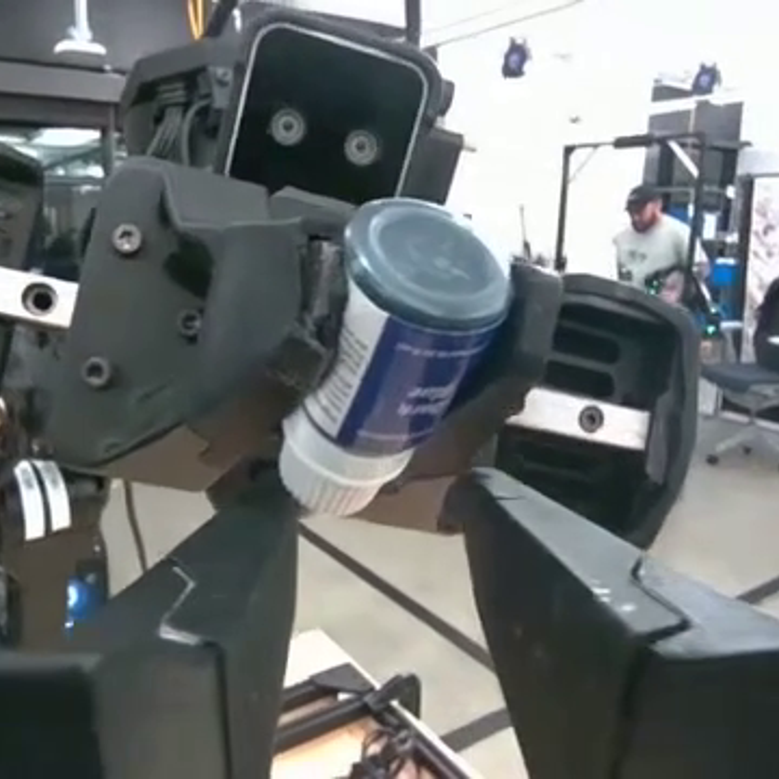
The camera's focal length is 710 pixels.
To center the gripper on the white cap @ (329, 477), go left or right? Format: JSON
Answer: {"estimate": "left"}
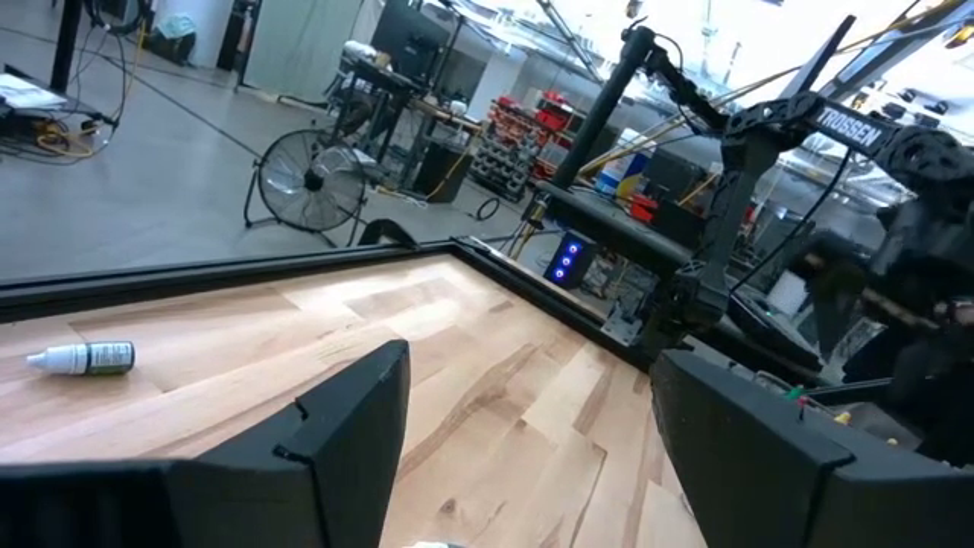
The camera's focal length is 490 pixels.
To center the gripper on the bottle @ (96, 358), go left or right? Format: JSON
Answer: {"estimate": "left"}
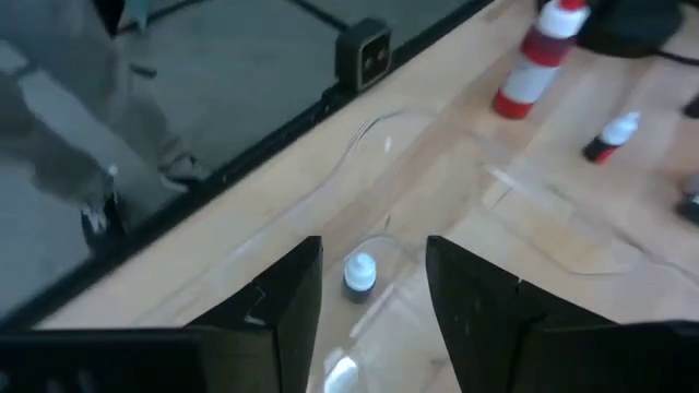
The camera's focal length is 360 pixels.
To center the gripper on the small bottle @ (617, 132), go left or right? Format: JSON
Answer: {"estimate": "right"}
